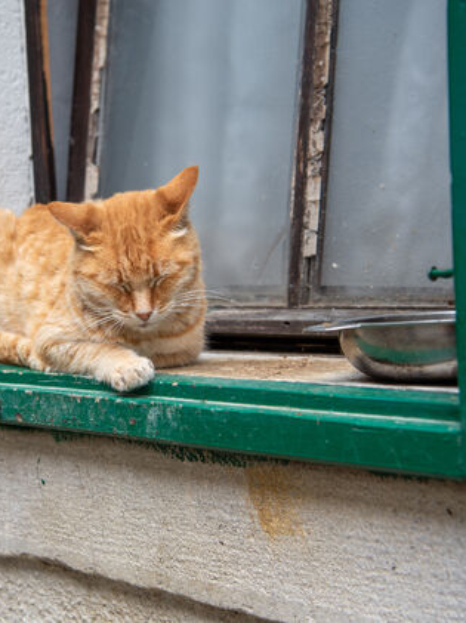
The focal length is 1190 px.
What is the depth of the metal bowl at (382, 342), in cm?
82.1
